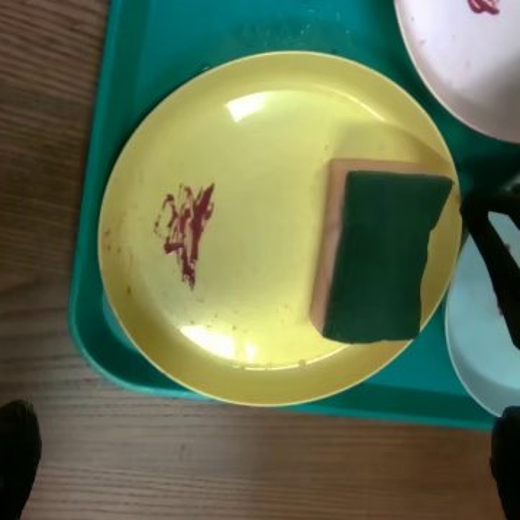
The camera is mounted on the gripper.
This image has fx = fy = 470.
Robot, how far forward along the gripper's axis is the plate located at (212, 209) from your fingertips (millimetres)?
Answer: 160
to get to the sponge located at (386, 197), which way does the gripper go and how far on each axis
Measure in millimetres.
Answer: right by 58, up by 1 and forward by 144
The tray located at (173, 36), left of the hand or right of it?
Answer: left
How far must I push the gripper forward so the fingertips line up with the tray (millimetres)?
Answer: 168
